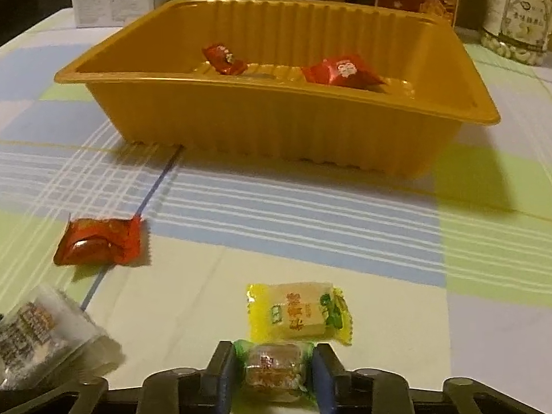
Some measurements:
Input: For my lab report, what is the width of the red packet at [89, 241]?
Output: 2.3 centimeters
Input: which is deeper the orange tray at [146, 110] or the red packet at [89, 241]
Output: the orange tray
